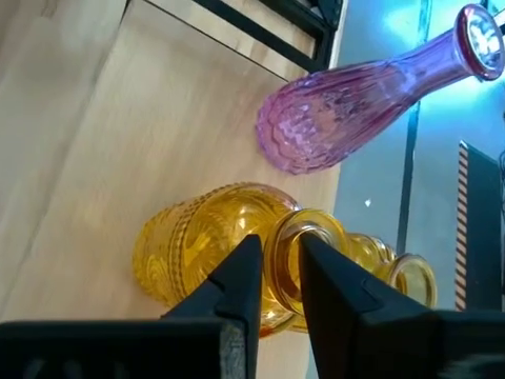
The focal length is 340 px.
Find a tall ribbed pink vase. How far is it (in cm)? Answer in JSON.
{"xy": [347, 97], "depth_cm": 20.1}
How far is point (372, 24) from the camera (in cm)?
204.9
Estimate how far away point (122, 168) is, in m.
0.20
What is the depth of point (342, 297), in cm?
6.7
